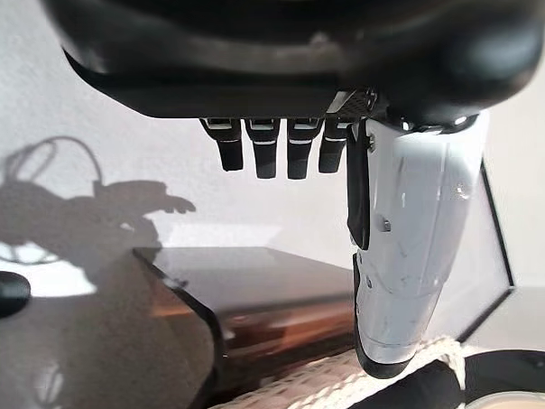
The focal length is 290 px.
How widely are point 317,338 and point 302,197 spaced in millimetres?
574

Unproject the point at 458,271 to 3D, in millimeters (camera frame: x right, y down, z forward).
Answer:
(921, 330, 1410)

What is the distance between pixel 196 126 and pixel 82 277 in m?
0.354

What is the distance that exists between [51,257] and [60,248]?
0.055ft

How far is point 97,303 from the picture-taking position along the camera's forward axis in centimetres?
48.8

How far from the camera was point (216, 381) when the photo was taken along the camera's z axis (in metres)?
0.184

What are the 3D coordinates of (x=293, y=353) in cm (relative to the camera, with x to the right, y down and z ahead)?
(1.6, 11.2, 22.2)

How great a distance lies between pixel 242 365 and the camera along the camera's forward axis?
194 mm

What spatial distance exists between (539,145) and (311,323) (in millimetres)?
1936

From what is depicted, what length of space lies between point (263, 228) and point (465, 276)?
4.206 ft

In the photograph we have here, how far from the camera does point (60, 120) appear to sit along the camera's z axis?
49.2 cm

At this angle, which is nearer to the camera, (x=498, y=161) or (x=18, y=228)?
(x=18, y=228)

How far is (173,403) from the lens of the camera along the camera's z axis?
1.765 ft

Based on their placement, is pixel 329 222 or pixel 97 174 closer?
pixel 97 174

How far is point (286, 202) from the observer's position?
2.495 feet

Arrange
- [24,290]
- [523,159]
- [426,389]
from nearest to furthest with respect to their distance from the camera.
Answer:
[426,389]
[24,290]
[523,159]

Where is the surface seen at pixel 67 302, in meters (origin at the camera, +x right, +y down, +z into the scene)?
(-0.314, 0.149, 0.464)

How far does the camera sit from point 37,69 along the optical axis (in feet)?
1.583

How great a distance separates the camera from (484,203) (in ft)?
5.775

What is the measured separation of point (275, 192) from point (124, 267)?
0.374 meters

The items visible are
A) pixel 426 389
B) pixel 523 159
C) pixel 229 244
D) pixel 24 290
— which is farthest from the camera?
pixel 523 159

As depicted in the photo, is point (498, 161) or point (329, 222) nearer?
point (329, 222)

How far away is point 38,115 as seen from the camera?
47.4 cm
